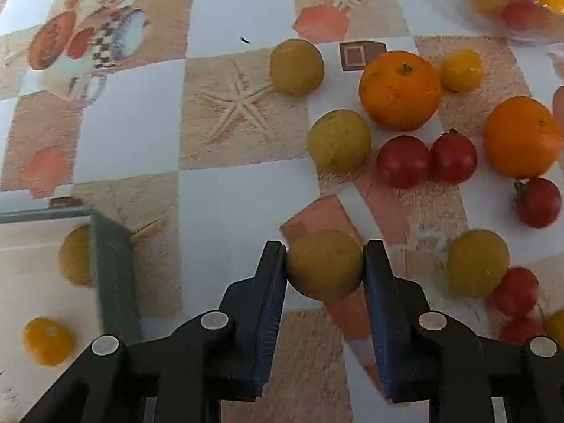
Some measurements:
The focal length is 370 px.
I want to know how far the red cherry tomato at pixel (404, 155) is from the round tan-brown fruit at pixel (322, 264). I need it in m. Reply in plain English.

Close to 0.061 m.

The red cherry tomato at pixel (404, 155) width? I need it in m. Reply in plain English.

It's about 0.023 m across.

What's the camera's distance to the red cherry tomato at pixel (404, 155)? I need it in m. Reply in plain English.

It's about 0.148 m away.

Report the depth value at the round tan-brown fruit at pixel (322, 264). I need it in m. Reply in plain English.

About 0.109 m.

